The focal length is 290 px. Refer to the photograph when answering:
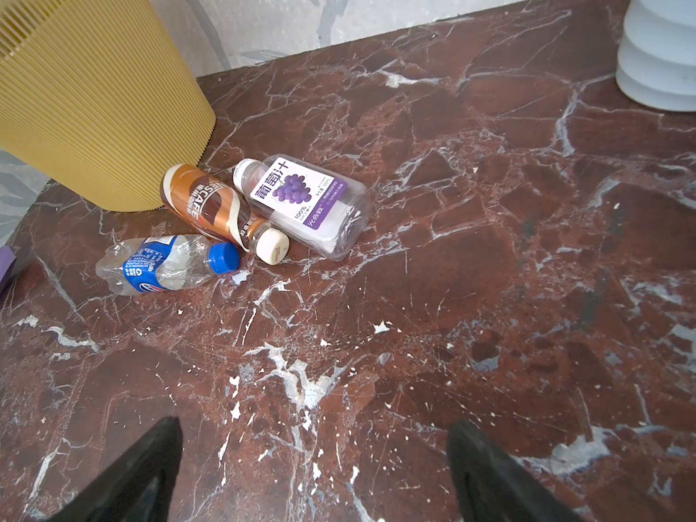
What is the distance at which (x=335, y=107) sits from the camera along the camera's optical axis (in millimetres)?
386

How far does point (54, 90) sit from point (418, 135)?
36.0 cm

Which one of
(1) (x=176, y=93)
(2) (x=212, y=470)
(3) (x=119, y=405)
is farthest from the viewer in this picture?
(1) (x=176, y=93)

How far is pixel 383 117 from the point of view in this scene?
355 mm

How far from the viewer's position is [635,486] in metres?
0.181

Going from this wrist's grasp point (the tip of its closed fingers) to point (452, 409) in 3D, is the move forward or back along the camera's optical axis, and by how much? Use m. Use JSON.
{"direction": "forward", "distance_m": 0.120}

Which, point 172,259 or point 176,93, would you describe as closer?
point 172,259

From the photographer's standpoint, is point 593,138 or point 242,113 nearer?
point 593,138

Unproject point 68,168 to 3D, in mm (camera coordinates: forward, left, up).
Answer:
(303, 328, 102)

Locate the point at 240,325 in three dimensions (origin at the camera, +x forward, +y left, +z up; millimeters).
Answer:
(278, 107, -60)

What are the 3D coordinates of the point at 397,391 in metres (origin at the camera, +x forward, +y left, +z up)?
(0.225, -0.035, -0.091)

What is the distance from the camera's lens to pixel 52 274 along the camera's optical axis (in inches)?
15.28

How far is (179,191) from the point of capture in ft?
0.968

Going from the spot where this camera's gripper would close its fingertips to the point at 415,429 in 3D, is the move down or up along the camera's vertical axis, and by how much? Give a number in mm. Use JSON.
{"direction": "down", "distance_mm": 59}

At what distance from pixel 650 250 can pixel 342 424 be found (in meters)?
0.244

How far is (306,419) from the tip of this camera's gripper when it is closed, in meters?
0.153

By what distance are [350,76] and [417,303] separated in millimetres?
315

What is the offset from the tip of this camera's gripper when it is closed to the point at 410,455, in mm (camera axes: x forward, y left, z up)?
(113, -54, -73)

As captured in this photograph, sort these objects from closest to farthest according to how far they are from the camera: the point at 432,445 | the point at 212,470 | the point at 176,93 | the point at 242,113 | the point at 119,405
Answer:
the point at 432,445 → the point at 212,470 → the point at 119,405 → the point at 176,93 → the point at 242,113

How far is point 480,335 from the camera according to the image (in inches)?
9.06

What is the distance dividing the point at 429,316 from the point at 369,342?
51mm

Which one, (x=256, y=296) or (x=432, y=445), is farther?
(x=256, y=296)

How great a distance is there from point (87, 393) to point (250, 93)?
0.442m

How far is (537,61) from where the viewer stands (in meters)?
0.335

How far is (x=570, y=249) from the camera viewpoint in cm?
24.4

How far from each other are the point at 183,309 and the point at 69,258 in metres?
0.264

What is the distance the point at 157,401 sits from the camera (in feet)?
0.862
